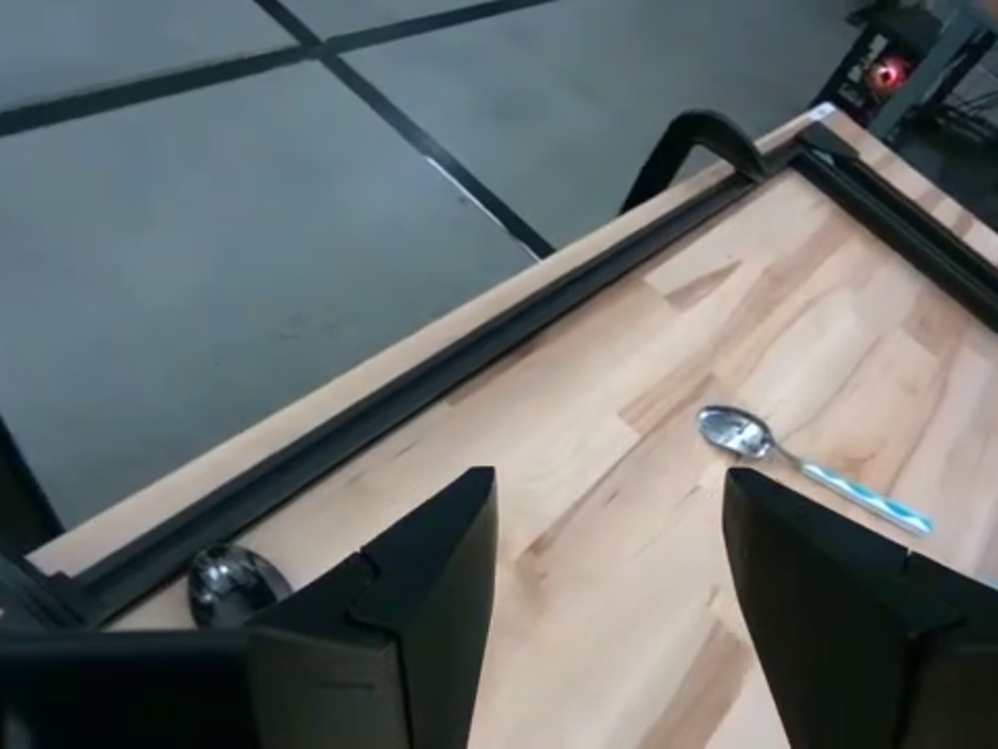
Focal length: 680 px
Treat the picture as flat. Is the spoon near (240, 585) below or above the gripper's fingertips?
below

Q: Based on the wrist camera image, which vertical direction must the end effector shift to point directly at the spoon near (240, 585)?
down

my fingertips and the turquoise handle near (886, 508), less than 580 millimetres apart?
yep

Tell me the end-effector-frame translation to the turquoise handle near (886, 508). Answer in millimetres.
right 219; down 183; forward 305

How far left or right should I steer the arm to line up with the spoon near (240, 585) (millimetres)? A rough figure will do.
left 140

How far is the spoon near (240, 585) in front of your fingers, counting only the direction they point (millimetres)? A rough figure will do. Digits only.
138

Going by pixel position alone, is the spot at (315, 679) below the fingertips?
yep

